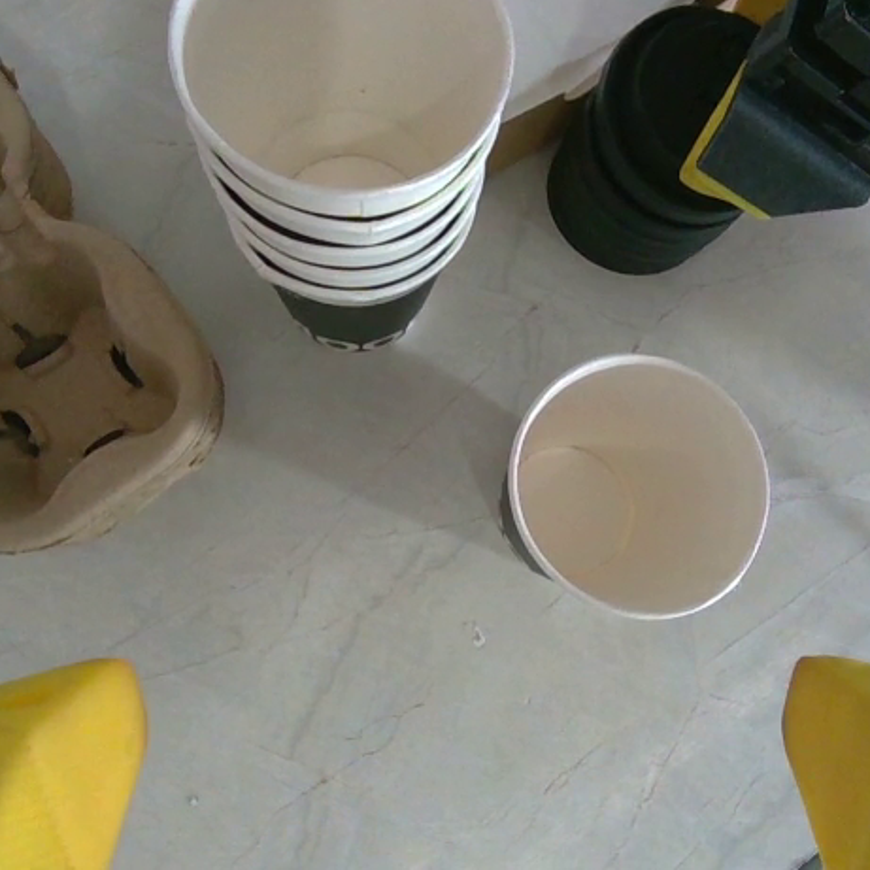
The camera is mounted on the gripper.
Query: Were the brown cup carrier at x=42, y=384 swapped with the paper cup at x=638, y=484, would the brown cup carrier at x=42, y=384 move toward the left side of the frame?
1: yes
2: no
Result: 2
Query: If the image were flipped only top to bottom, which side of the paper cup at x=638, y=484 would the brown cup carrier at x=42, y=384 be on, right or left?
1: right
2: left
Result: 2
